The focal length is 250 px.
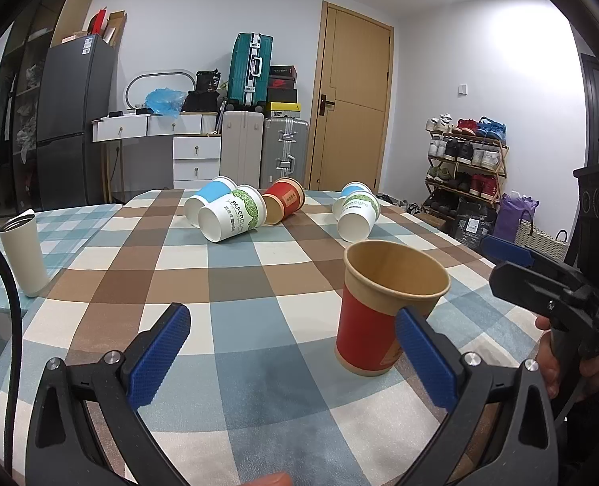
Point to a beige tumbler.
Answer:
[22,255]

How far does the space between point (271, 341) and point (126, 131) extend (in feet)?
5.944

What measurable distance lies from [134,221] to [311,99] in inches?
94.74

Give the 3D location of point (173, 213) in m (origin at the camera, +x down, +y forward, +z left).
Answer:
(-0.056, 0.432, 0.244)

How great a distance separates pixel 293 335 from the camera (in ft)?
0.655

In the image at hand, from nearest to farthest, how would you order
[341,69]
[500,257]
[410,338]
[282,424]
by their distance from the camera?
[410,338]
[282,424]
[500,257]
[341,69]

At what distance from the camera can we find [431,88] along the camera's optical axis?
203.6 cm

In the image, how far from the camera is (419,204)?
8.094 feet

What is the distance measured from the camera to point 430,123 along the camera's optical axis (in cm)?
185.6

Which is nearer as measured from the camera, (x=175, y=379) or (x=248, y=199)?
(x=175, y=379)

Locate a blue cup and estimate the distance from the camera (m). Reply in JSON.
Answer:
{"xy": [210, 195], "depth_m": 0.373}

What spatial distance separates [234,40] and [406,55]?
215.9 cm

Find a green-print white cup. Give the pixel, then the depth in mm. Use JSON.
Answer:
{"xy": [234, 217], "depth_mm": 334}

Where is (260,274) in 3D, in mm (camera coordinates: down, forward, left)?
(37, 280, 45)

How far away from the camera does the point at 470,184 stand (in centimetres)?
151.0

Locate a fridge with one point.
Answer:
[72,119]

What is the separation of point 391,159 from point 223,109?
2173 millimetres

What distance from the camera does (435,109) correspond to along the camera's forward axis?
6.771 feet

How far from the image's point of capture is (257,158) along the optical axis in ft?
5.795

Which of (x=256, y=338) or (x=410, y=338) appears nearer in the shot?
(x=410, y=338)

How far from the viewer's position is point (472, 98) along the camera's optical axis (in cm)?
159.3

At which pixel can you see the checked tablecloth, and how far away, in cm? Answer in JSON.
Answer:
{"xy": [234, 271], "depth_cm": 28.0}

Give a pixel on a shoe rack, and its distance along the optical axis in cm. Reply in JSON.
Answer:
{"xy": [465, 155], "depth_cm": 149.9}
